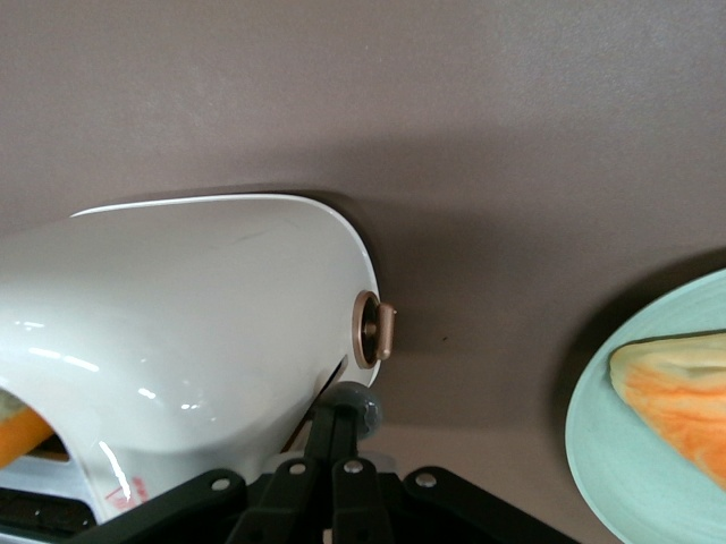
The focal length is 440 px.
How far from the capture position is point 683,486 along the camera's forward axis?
0.244 meters

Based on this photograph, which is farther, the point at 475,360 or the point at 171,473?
the point at 475,360

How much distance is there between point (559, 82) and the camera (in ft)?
0.648

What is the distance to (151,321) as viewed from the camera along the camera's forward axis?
122mm

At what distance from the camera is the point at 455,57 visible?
0.205 meters

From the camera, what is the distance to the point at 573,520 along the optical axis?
11.02 inches

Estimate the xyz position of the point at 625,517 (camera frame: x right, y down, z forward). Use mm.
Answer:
(148, 140, 248)

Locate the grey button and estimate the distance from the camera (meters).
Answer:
(360, 409), 0.154 meters

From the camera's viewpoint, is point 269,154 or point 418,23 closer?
point 418,23

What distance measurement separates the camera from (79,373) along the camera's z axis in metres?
0.116

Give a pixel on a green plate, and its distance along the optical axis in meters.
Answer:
(634, 431), 0.241 meters

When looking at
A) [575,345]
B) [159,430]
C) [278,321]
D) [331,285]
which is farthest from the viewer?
[575,345]

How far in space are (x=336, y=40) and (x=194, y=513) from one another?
210mm

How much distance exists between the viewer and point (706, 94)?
0.605ft

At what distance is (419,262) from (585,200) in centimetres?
9.0

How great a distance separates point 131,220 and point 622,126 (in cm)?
22.0

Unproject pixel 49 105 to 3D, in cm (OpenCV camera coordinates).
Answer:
(-20.5, -10.8, 27.9)

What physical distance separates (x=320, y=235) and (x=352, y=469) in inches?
4.80

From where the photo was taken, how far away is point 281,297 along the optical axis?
159 millimetres
